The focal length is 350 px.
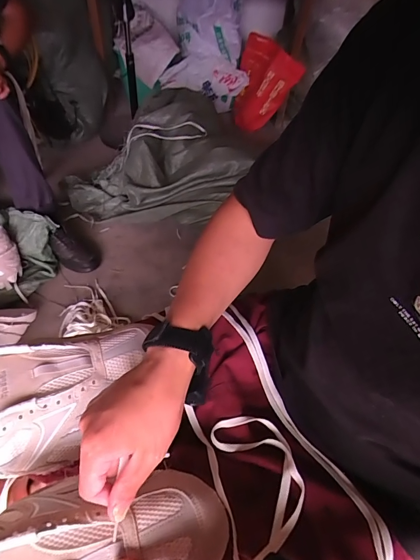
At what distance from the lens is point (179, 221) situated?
1175 mm

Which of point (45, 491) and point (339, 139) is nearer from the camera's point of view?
point (339, 139)

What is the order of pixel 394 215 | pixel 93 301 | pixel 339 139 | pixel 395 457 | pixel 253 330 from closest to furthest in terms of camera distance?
pixel 394 215, pixel 339 139, pixel 395 457, pixel 253 330, pixel 93 301

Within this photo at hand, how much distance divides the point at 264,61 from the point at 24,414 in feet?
5.937

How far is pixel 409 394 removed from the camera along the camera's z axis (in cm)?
27.9

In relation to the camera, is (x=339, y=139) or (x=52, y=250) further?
(x=52, y=250)

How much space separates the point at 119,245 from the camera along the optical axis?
128.6 cm

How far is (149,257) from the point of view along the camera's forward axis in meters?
1.243

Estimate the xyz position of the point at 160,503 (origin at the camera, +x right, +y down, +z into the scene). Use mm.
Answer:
(-45, 203, 314)

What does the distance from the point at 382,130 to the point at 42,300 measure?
108.0cm

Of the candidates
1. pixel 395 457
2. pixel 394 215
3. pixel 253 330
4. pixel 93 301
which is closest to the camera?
pixel 394 215

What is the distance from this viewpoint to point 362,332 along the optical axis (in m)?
0.322

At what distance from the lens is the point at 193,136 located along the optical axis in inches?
49.81

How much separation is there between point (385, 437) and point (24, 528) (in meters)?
0.323

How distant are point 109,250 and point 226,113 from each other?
103.3cm

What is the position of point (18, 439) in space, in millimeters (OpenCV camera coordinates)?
(-190, 159, 344)

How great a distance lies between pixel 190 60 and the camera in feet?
5.565

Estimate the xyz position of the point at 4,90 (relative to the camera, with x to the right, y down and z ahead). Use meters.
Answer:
(-0.616, -0.567, 1.037)

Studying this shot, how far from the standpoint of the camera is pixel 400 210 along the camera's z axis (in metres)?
0.246

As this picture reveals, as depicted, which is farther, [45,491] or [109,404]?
[45,491]

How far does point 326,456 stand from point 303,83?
1.645 meters

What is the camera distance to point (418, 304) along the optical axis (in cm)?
26.2

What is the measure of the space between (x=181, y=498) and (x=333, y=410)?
173 mm
